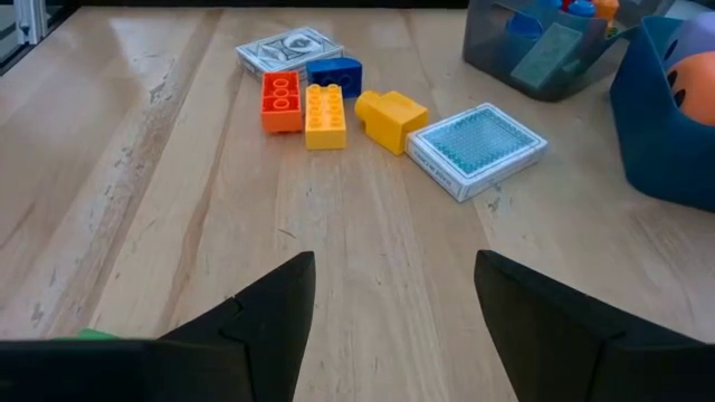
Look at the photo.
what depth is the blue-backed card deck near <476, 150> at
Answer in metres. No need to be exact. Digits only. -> 0.27
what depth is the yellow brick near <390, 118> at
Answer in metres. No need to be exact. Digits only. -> 0.28
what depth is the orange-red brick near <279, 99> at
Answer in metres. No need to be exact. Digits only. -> 0.30
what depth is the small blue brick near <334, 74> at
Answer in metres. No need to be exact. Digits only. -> 0.33
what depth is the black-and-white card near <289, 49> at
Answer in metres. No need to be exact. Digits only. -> 0.37
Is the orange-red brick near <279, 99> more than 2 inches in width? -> no
